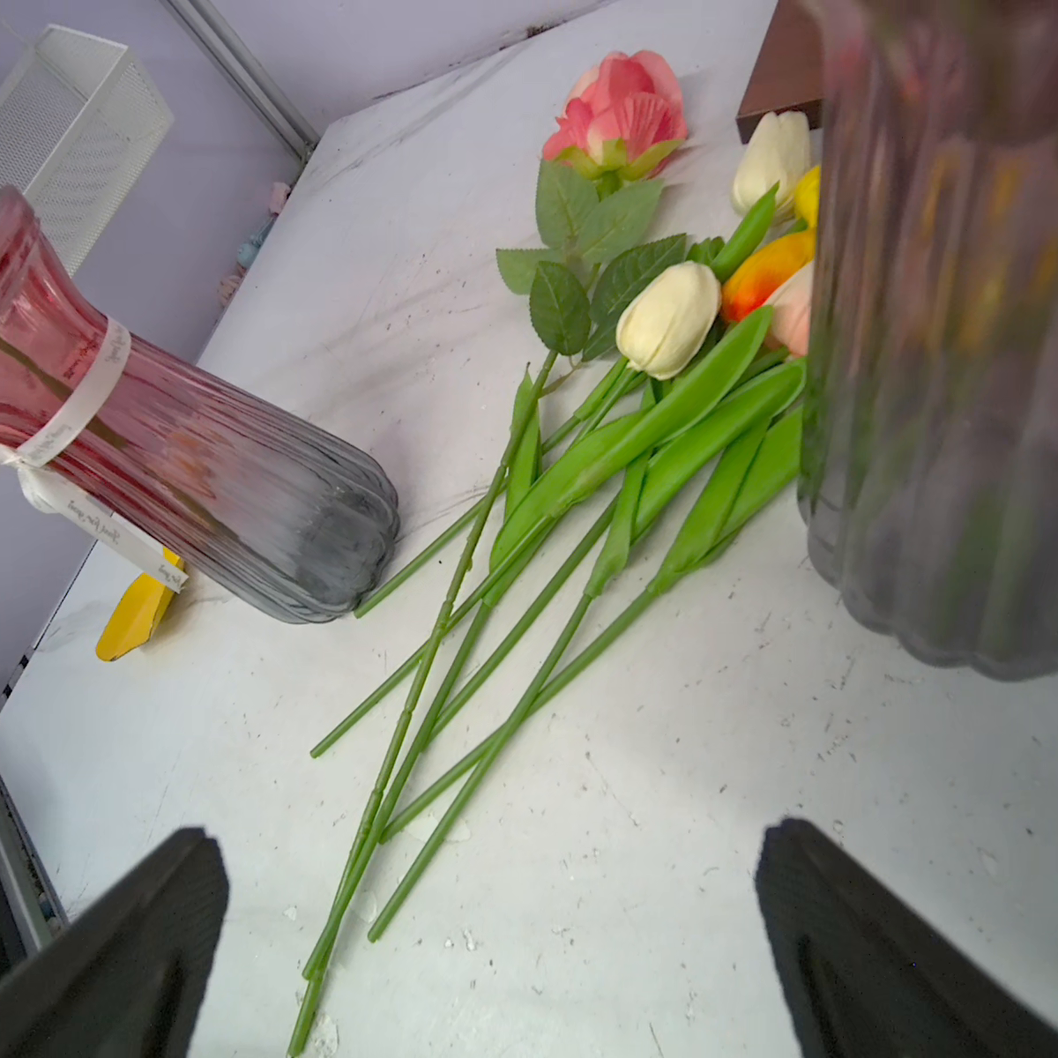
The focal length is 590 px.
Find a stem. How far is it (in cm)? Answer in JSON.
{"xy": [532, 692], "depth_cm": 25.4}
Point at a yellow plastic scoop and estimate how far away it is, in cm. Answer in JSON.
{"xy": [145, 600], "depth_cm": 46.4}
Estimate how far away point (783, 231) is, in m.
0.263
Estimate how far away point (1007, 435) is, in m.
0.101
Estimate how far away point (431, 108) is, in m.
0.566
